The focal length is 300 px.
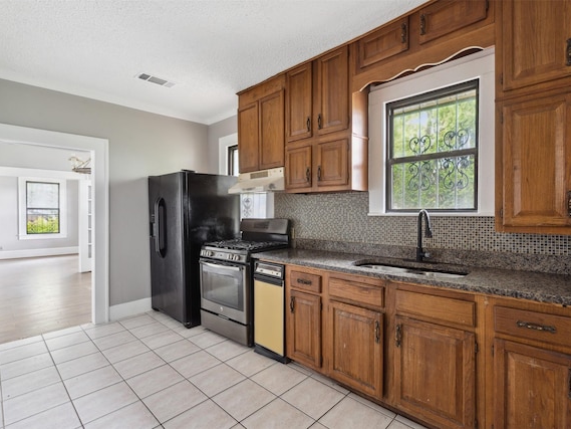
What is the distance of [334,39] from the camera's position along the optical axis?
251 cm

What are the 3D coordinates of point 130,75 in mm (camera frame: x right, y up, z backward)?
(-1597, 1432, -3167)

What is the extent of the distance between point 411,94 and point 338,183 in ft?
3.01

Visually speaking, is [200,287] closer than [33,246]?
Yes

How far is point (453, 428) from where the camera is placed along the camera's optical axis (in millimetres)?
1703

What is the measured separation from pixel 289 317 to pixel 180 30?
8.10 feet

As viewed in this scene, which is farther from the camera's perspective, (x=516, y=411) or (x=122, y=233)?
(x=122, y=233)

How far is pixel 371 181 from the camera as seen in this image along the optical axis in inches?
106

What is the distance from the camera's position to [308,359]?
8.01 ft

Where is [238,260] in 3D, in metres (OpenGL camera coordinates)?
(-0.45, -0.45, -2.94)

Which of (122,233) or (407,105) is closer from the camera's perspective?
(407,105)

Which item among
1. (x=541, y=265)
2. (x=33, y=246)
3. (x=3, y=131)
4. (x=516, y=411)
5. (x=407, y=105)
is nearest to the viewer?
(x=516, y=411)

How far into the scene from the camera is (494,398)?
5.11 ft

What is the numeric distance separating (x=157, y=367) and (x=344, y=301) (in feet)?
5.67

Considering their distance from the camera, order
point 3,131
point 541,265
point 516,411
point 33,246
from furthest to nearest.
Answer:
1. point 33,246
2. point 3,131
3. point 541,265
4. point 516,411

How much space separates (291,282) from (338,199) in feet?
3.14

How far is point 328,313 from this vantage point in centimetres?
230

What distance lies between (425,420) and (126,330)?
10.1 ft

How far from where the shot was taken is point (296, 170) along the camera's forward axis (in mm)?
2958

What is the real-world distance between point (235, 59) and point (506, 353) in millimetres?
2961

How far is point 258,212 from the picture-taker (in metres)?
3.81

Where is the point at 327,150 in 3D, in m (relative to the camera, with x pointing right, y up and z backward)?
(0.38, 0.57, -2.70)

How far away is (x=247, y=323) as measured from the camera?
9.53 feet
